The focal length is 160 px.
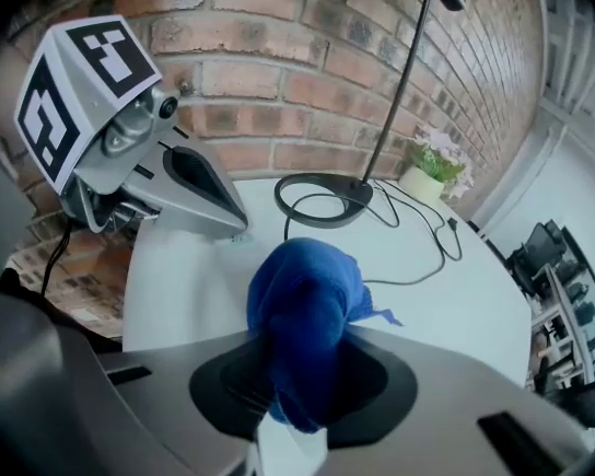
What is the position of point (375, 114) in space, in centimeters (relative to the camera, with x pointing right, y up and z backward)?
(16.2, 26.2, -27.7)

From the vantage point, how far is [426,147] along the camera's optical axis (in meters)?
0.317

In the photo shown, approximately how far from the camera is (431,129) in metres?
0.299

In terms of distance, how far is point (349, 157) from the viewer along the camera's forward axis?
34.3cm

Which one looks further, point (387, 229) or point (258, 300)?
point (387, 229)

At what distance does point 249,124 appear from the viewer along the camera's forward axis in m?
0.223

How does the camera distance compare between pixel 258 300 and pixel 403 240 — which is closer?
pixel 258 300

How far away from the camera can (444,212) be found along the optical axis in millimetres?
391

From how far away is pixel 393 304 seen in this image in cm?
17.0

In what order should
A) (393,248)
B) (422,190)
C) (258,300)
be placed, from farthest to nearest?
(422,190), (393,248), (258,300)

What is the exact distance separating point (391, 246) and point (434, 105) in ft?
1.439

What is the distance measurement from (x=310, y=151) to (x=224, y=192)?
0.223m

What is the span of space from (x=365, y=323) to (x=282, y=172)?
289 mm

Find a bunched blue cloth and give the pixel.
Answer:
[302,298]

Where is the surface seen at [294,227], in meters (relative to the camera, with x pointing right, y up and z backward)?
(-0.004, 0.015, -0.229)

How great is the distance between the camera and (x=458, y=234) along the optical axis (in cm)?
32.8

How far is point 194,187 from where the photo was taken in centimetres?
11.4

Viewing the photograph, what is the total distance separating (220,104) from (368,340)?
1.001 ft
